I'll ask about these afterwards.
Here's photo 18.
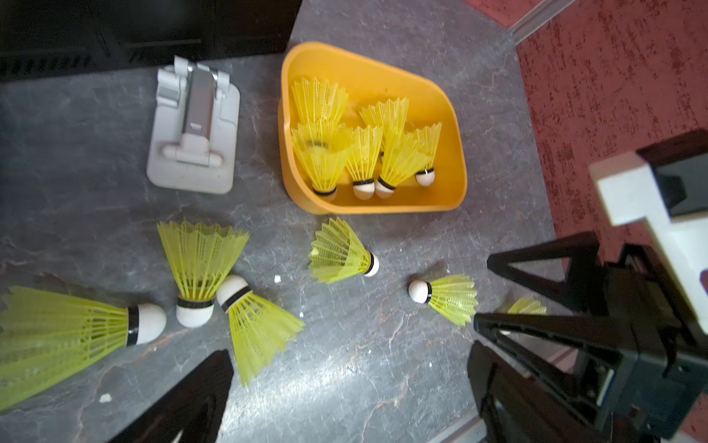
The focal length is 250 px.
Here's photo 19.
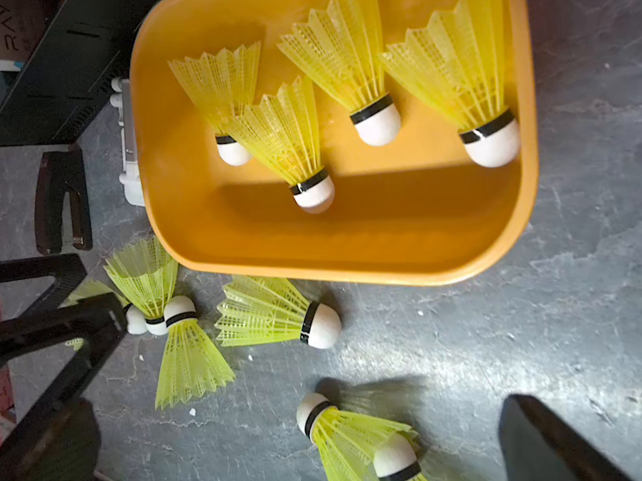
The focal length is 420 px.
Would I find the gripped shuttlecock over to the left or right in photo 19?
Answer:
Right
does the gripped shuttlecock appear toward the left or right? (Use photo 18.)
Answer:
Left
